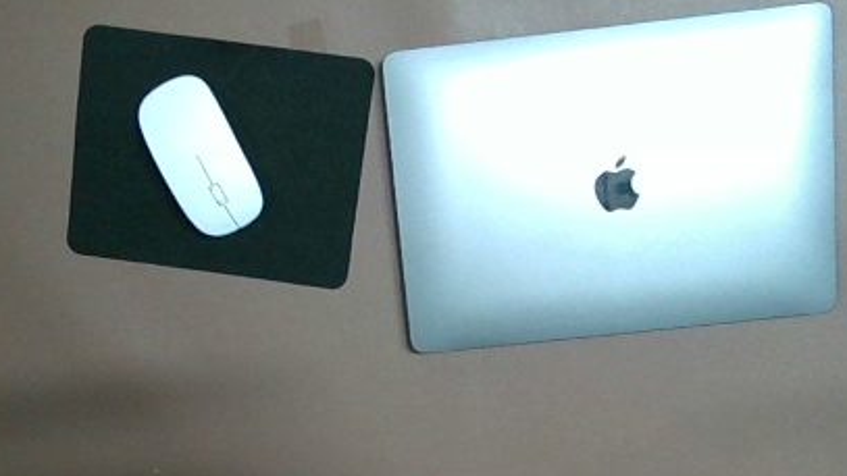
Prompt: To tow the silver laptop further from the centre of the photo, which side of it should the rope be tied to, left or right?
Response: Right.

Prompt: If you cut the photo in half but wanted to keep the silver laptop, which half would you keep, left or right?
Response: Right.

